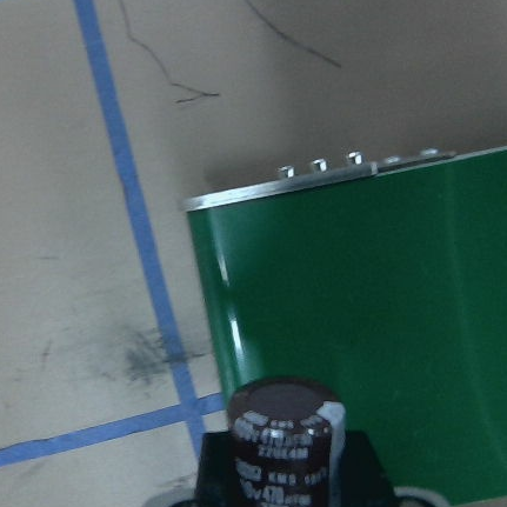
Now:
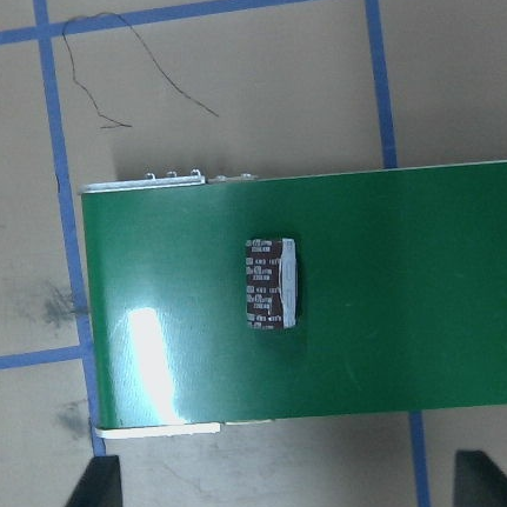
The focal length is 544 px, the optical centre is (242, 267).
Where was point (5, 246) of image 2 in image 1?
[61, 284]
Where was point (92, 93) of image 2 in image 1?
[157, 53]
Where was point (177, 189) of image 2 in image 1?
[336, 188]
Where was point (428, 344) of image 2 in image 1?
out of view
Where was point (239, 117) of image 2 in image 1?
[371, 65]
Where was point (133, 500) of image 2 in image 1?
out of view
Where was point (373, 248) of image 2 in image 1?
out of view
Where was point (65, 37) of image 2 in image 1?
out of view
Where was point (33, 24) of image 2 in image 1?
out of view
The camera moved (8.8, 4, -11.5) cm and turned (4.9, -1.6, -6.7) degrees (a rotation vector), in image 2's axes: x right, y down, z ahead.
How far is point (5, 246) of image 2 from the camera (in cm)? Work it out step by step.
Match in image 1: (61, 284)
Lens distortion: small
With the camera's turn undone = (61, 284) rotated by (-4.9, 1.6, 6.7) degrees = (73, 310)
Shift in x = 73 − 5 = 68 px
Pixels from centre = 73 − 242 = -169 px
Depth = (focal length × move right − pixels from centre × move ahead) / shift = (544 × 8.8 − (-169) × (-11.5)) / 68 = (4787.2 − 1943.5) / 68 = 2843.7 / 68 = 41.8 cm
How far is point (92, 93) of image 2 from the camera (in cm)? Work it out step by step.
Match in image 1: (157, 53)
Lens distortion: small
With the camera's turn undone = (157, 53) rotated by (-4.9, 1.6, 6.7) degrees = (197, 98)
Shift in x = 197 − 92 = 105 px
Pixels from centre = 197 − 242 = -45 px
Depth = (focal length × move right − pixels from centre × move ahead) / shift = (544 × 8.8 − (-45) × (-11.5)) / 105 = (4787.2 − 517.5) / 105 = 4269.7 / 105 = 40.7 cm
